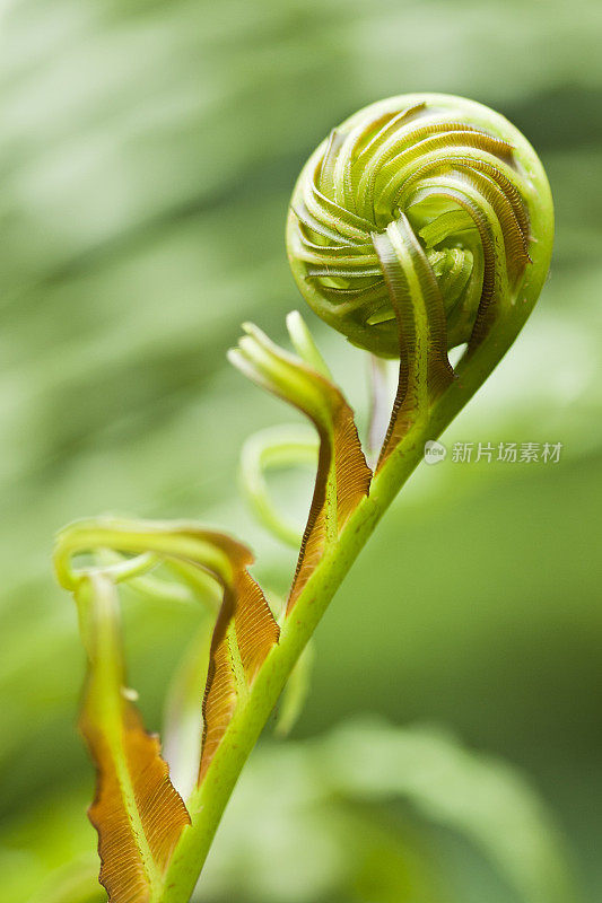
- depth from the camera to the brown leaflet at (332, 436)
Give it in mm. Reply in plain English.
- About 133 mm from the camera.
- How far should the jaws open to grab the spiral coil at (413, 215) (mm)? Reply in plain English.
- Around 25 mm across.
